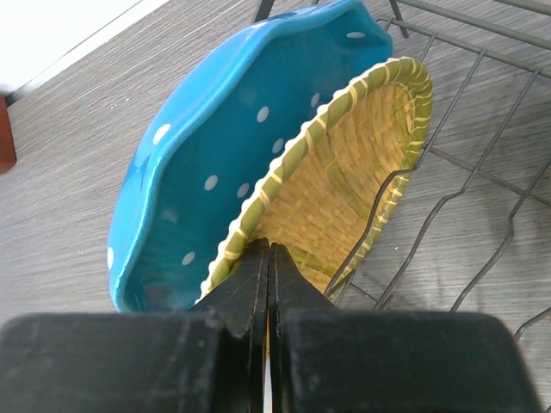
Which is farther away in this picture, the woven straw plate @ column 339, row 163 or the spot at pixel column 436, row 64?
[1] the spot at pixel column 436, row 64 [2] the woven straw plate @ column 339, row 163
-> 1
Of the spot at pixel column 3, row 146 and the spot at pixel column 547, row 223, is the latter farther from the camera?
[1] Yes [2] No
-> 2
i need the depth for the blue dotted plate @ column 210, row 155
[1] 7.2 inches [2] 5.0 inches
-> 2
